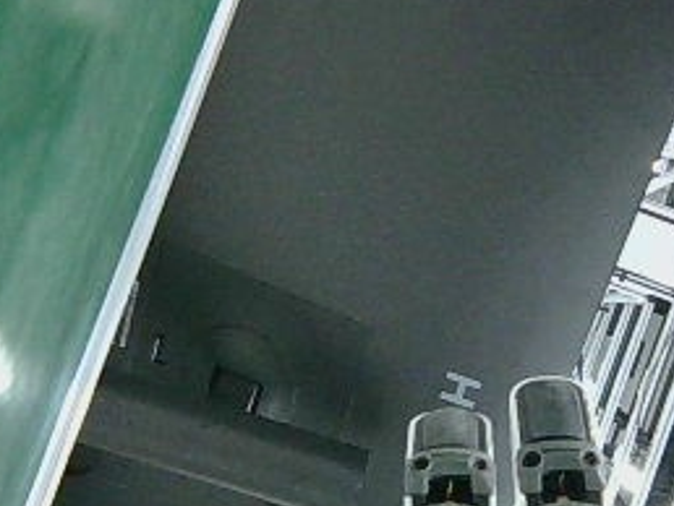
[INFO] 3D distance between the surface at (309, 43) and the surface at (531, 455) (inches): 15.7
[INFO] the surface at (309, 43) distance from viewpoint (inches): 24.0
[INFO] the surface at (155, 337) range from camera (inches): 25.7
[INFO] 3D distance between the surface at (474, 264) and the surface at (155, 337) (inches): 6.9
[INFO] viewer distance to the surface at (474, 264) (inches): 24.0
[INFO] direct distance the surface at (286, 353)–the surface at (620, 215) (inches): 7.4
